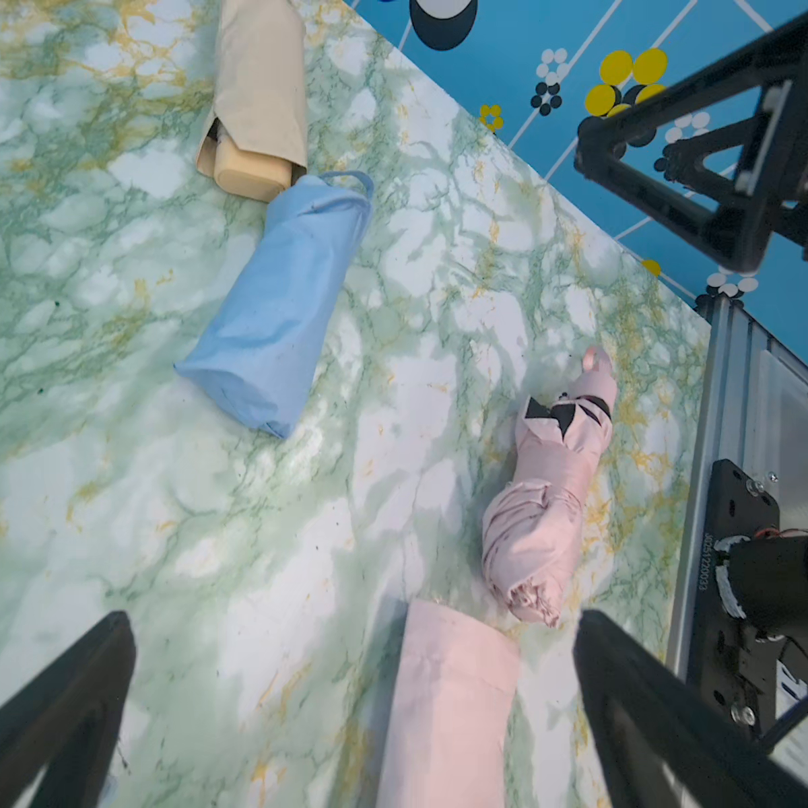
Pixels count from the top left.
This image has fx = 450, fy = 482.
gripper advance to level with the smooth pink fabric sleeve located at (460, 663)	9 cm.
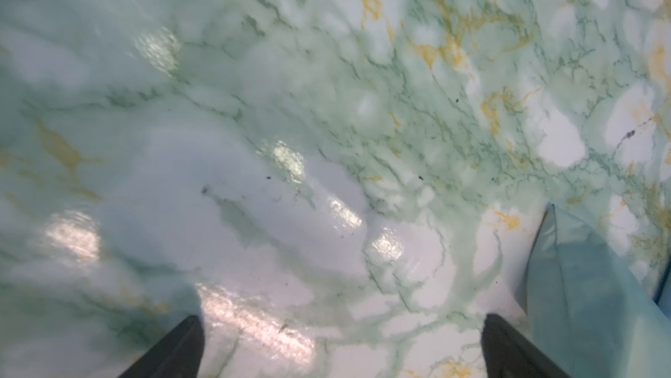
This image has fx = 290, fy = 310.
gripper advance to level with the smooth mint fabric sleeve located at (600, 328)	2 cm.
